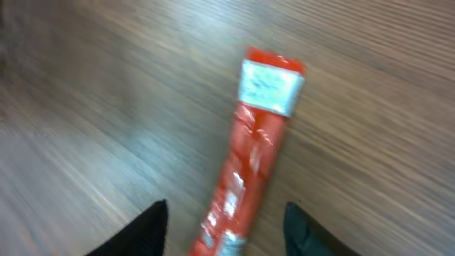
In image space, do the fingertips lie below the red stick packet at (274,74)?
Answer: Yes.
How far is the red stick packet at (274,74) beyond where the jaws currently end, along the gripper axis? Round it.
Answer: Estimated 7cm.
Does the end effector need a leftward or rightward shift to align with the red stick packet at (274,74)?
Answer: Right!
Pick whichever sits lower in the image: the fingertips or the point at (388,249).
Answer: The point at (388,249) is lower in the image.
